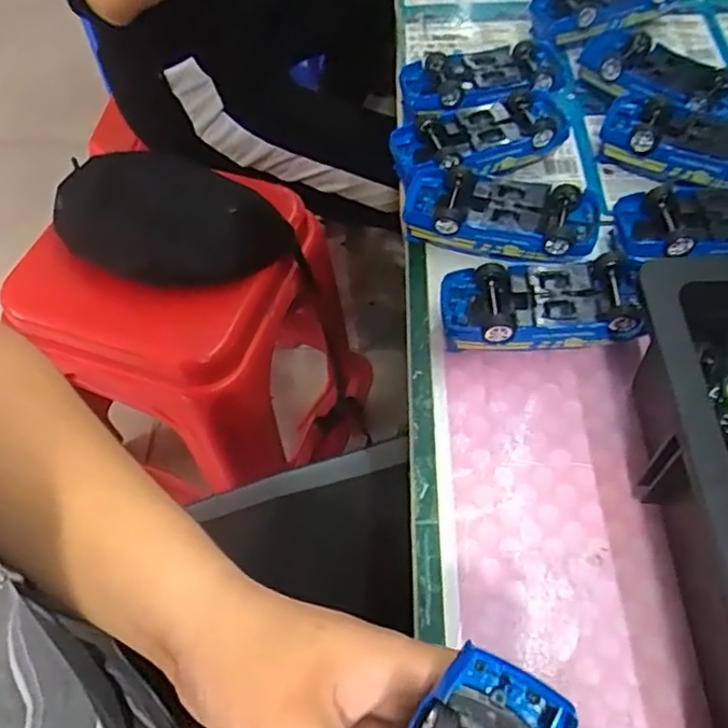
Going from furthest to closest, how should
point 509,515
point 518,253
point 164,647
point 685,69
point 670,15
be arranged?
point 670,15 → point 685,69 → point 518,253 → point 509,515 → point 164,647

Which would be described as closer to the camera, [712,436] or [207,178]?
[712,436]

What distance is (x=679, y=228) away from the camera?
44.3 cm

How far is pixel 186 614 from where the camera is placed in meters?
0.262

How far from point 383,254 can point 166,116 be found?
1.731 ft

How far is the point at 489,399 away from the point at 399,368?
0.933 meters

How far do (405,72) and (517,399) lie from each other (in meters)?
0.300

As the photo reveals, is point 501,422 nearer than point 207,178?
Yes

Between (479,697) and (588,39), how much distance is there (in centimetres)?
61.3

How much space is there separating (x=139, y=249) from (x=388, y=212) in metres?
0.386

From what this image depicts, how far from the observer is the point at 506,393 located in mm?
423

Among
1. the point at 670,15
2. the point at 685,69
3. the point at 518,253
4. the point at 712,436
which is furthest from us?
the point at 670,15

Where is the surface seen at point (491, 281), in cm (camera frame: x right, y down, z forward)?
(8.3, -5.4, 42.4)

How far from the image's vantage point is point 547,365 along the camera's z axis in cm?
43.1

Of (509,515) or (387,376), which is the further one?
(387,376)

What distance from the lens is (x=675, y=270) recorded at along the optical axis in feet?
1.150

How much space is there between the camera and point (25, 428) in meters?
0.318

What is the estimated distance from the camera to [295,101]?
3.832ft

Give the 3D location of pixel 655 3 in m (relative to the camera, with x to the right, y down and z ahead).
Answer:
(0.295, -0.364, 0.660)

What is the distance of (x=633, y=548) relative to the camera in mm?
367

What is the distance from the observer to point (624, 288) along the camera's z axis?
1.437 ft

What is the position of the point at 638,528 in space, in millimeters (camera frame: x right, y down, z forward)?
(156, 94, 372)

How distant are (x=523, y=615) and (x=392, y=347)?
40.28 inches
